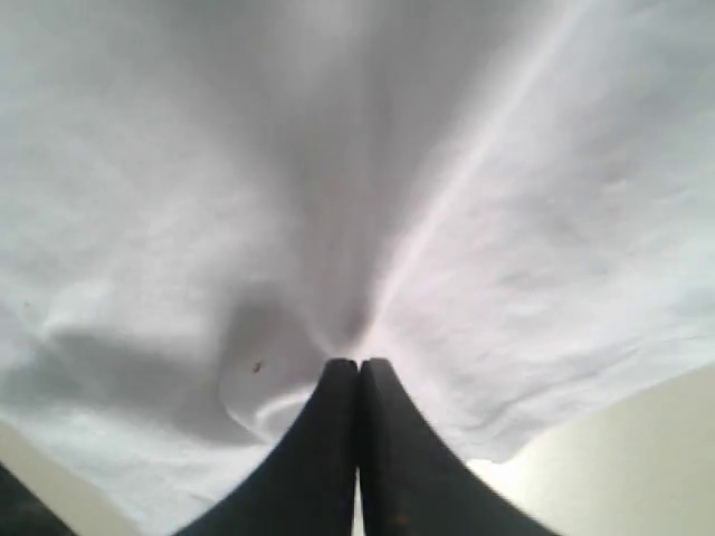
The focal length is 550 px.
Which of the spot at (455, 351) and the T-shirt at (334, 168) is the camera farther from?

The spot at (455, 351)

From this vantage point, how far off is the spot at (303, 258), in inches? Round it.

5 inches

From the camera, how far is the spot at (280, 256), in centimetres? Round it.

13 centimetres

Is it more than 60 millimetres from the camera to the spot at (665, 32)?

Yep

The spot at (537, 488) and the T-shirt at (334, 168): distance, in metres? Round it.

0.16 metres

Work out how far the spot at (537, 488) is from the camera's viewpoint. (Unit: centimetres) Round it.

21 centimetres

